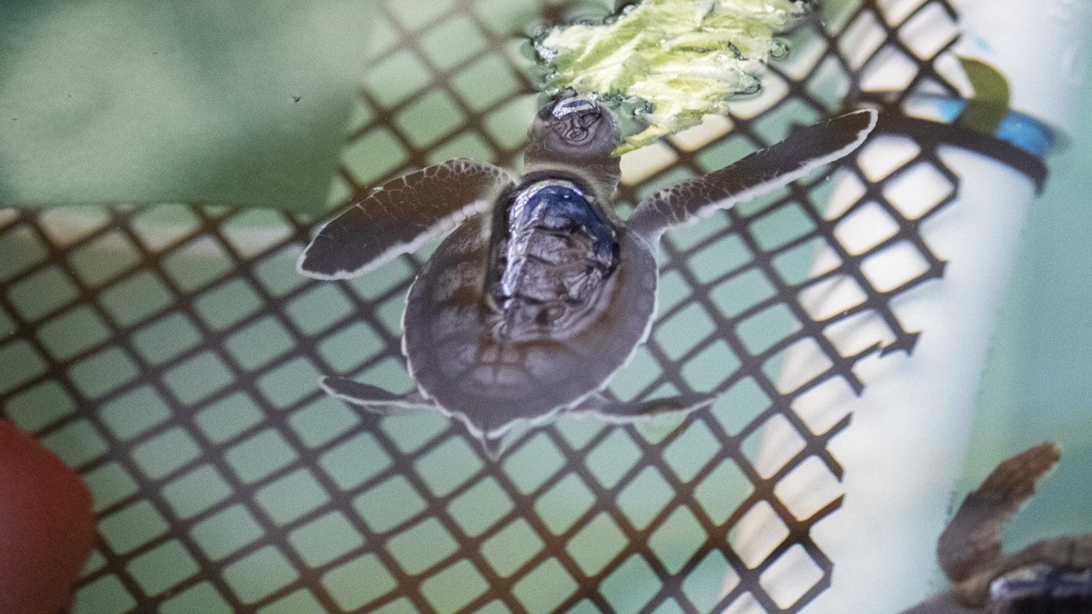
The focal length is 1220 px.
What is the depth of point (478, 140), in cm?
22.3
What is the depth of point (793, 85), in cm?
21.8
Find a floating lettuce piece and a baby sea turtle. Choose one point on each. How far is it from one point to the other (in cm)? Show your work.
Floating lettuce piece: pixel (674, 49), depth ≈ 21.3 cm
Baby sea turtle: pixel (539, 268), depth ≈ 19.5 cm
Offset in the image plane ≈ 4.3 cm
Depth offset = 21.3 − 19.5 = 1.8 cm
Straight-line distance = √(offset in the image plane² + depth offset²) = √(4.3² + 1.8²) = 4.7 cm
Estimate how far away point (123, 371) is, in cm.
21.6
